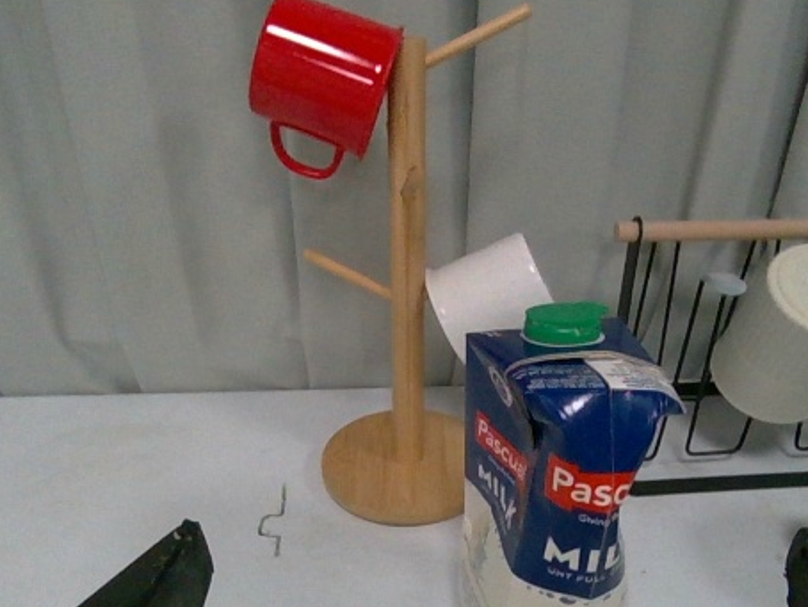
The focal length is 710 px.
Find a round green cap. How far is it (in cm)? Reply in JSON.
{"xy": [550, 323], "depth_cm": 27.2}
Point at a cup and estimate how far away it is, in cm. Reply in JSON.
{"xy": [324, 59], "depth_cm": 35.7}
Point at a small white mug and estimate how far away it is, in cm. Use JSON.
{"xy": [486, 291], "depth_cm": 42.3}
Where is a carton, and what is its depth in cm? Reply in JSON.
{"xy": [563, 420], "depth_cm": 23.8}
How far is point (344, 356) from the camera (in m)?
0.588
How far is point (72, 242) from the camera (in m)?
0.522
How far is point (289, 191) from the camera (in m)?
0.498
